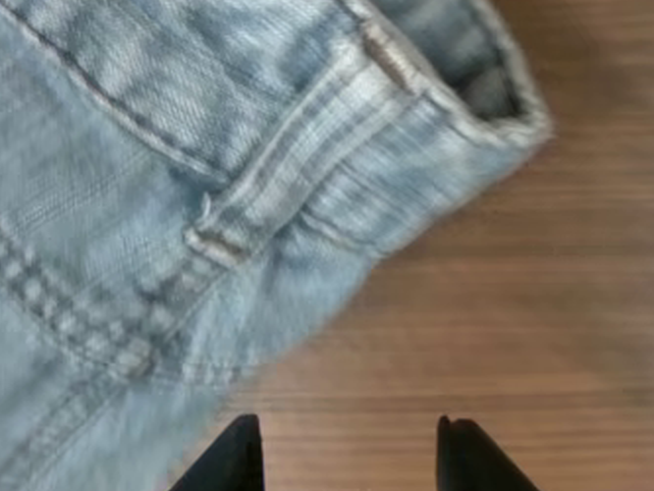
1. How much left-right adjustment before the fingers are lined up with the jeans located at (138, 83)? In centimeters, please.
5.3 cm to the left
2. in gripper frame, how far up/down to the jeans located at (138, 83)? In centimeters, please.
3.7 cm up
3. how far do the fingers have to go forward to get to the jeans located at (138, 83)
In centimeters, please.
7.6 cm
